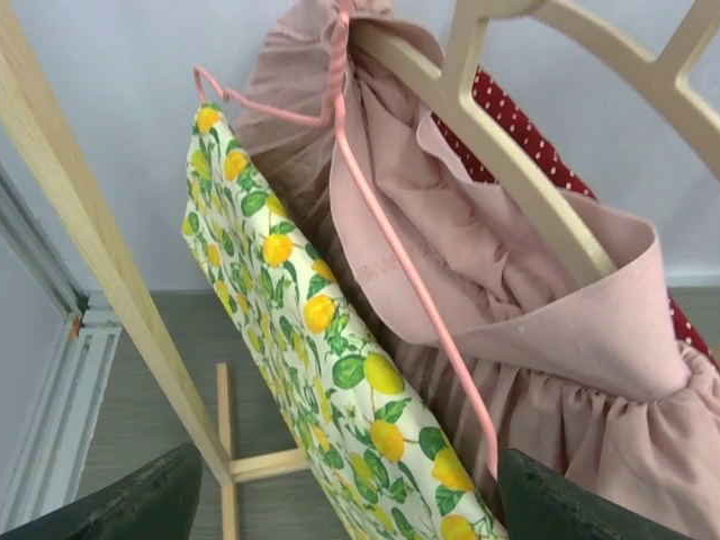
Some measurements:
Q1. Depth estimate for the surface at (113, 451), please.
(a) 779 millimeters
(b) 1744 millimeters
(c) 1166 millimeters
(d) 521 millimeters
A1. d

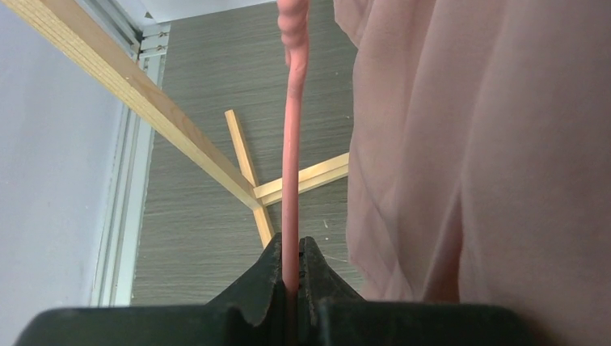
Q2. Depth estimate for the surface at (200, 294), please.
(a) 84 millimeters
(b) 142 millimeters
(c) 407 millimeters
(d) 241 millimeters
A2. c

